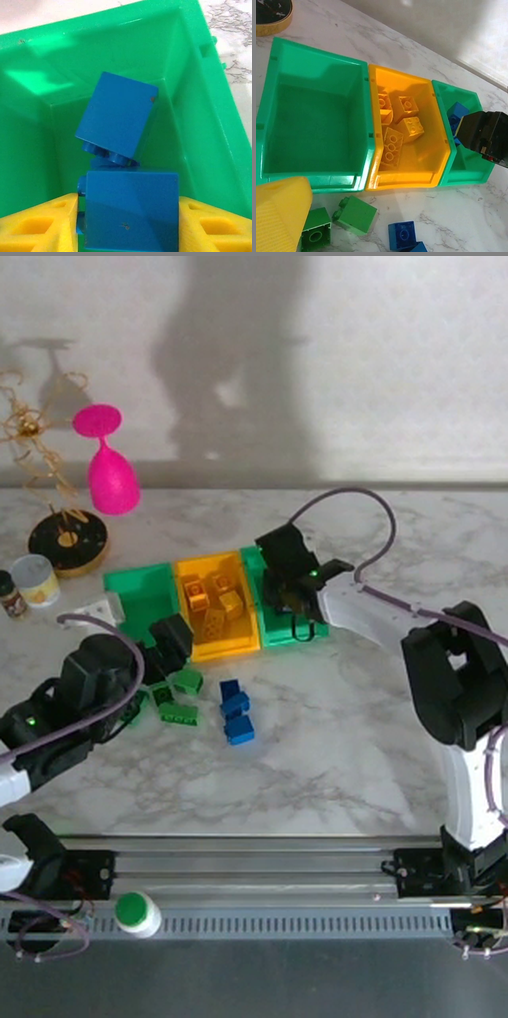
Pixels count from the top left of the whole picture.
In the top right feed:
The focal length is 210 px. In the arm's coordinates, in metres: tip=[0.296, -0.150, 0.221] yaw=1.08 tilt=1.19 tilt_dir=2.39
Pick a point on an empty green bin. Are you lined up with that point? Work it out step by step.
Empty green bin: at (318, 52)
Where the gripper would land if lowered straight down: (324, 230)
Offset right in the picture ≈ -0.069 m
Offset up in the picture ≈ 0.198 m
Picture right, in the arm's axes = (cos(yaw), sin(yaw)) = (cos(1.08), sin(1.08)) = (0.471, 0.882)
Picture up, in the arm's axes = (-sin(yaw), cos(yaw)) = (-0.882, 0.471)
Move = offset right · picture right + offset up · picture up = -0.069 · (0.471, 0.882) + 0.198 · (-0.882, 0.471) = (-0.207, 0.032) m
Goal = tip + move = (0.296, -0.150) + (-0.207, 0.032) = (0.089, -0.118) m
Distance to move = √((-0.207)² + 0.032²) = 0.209 m
Lined up (within 0.02 m)? 0.209 ≥ 0.02, so no
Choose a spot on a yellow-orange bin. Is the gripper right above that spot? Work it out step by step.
Yellow-orange bin: at (402, 78)
Where the gripper would land if lowered straight down: (324, 230)
Offset right in the picture ≈ 0.059 m
Offset up in the picture ≈ 0.225 m
Picture right, in the arm's axes = (cos(yaw), sin(yaw)) = (cos(1.08), sin(1.08)) = (0.471, 0.882)
Picture up, in the arm's axes = (-sin(yaw), cos(yaw)) = (-0.882, 0.471)
Move = offset right · picture right + offset up · picture up = 0.059 · (0.471, 0.882) + 0.225 · (-0.882, 0.471) = (-0.171, 0.158) m
Goal = tip + move = (0.296, -0.150) + (-0.171, 0.158) = (0.125, 0.008) m
Distance to move = √((-0.171)² + 0.158²) = 0.233 m
Lined up (within 0.02 m)? 0.233 ≥ 0.02, so no
